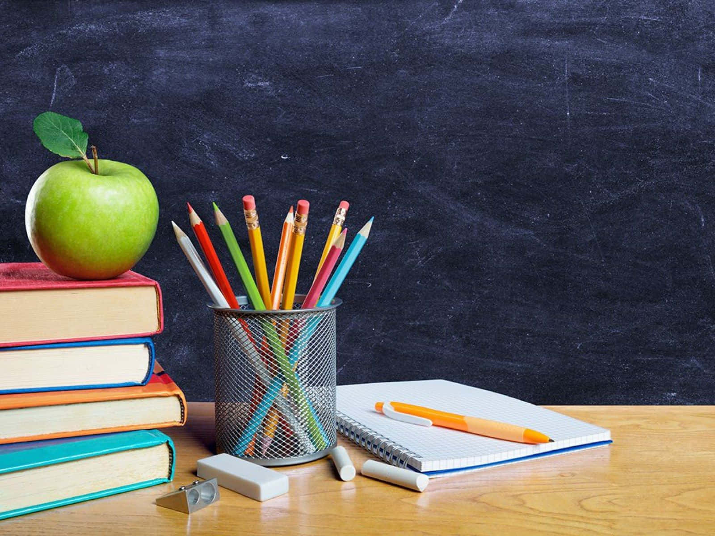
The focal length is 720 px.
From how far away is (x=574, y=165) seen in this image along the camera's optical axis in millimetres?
1522

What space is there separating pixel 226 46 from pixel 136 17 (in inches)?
7.7

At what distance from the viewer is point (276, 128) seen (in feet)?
4.95

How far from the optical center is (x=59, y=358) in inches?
23.4

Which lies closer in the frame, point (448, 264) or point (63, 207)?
point (63, 207)

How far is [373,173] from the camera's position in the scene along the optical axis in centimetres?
151

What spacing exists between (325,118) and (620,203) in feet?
2.13

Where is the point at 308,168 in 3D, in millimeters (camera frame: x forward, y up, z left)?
(1514, 208, 103)

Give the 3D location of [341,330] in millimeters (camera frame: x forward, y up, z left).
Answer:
(1536, -134, 34)

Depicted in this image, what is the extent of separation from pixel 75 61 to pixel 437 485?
1256 millimetres

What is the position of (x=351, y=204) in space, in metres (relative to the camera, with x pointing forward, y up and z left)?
(1.52, 0.13, 0.01)

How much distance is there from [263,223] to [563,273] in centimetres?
64

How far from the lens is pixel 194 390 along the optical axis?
154 cm

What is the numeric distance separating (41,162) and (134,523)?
116cm

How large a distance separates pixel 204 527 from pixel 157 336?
40.9 inches

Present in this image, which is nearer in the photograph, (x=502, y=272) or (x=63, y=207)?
(x=63, y=207)

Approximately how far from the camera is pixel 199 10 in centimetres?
149

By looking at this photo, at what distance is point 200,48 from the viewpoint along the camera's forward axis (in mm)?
1496

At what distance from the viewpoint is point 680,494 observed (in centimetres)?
59

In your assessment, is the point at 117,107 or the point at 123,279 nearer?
the point at 123,279

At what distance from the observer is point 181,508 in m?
0.55
